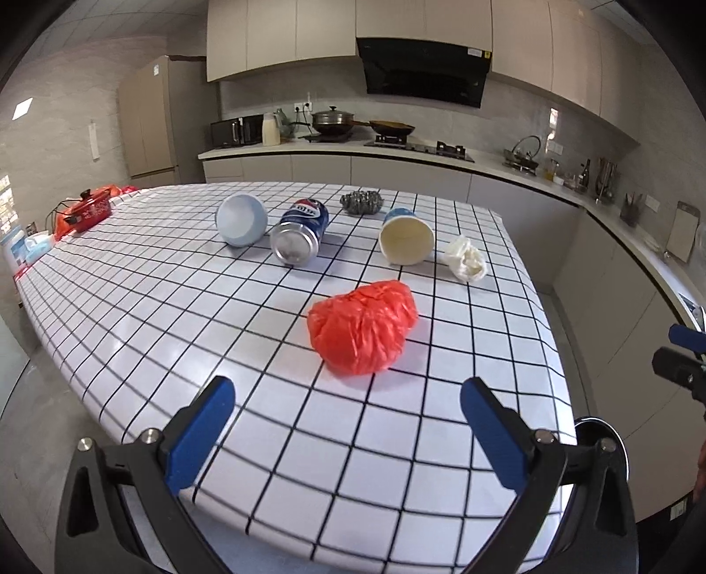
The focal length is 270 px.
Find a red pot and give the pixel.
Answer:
(91, 208)

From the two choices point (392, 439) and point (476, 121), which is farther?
point (476, 121)

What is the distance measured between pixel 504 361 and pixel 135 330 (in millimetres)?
409

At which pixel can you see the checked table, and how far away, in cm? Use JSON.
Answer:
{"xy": [177, 309], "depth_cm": 28.0}

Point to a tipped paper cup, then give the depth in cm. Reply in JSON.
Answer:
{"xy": [406, 238], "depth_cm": 33.3}

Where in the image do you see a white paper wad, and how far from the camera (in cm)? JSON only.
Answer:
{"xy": [466, 264], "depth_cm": 30.8}

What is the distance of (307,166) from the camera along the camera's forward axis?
1655 millimetres

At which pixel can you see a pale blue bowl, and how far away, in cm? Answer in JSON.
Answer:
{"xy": [242, 220], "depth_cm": 37.2}

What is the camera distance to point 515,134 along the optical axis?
1.466 metres

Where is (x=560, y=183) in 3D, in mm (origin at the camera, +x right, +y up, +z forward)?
(1629, 890, 1390)

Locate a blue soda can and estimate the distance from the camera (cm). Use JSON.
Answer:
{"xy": [302, 232], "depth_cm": 30.9}

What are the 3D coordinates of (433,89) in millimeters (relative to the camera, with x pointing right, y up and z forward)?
(642, 1525, 1419)

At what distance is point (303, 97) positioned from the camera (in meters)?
1.776

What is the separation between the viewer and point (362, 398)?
20.5cm

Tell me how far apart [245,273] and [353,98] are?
2085mm

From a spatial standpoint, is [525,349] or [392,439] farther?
[525,349]

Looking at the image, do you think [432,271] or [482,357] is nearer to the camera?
[482,357]

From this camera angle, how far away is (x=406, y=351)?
241 mm

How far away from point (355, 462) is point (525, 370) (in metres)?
0.185

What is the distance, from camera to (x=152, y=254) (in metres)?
0.388

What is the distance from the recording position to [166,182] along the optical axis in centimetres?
176.4

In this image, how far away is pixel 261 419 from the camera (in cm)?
18.7

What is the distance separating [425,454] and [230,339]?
0.667 ft
